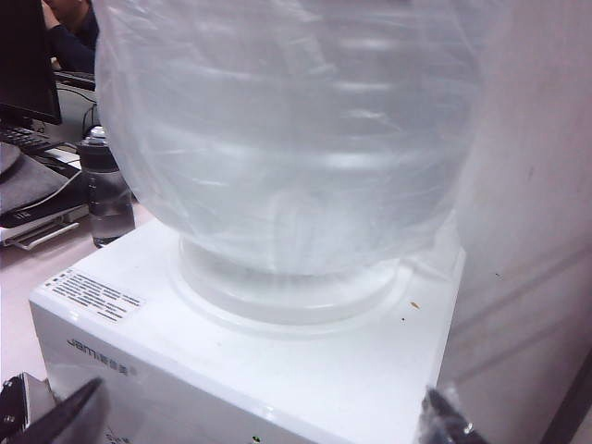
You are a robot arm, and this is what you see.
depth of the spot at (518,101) About 37.1 centimetres.
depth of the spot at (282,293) About 30.9 centimetres.
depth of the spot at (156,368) About 26.0 centimetres.
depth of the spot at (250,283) About 30.7 centimetres.
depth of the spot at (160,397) About 26.0 centimetres.
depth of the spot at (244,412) About 24.0 centimetres.
